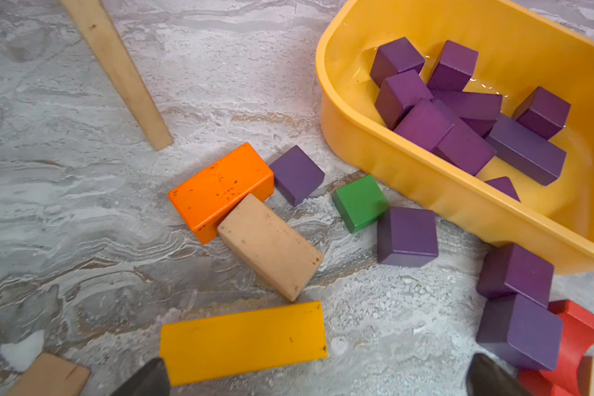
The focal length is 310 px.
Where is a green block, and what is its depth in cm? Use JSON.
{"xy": [360, 200], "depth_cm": 21.2}
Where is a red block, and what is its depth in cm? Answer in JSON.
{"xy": [553, 387], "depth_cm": 16.8}
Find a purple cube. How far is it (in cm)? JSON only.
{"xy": [405, 225], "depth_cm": 19.2}
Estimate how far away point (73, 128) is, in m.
0.224
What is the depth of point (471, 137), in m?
0.232
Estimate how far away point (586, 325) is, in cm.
18.3
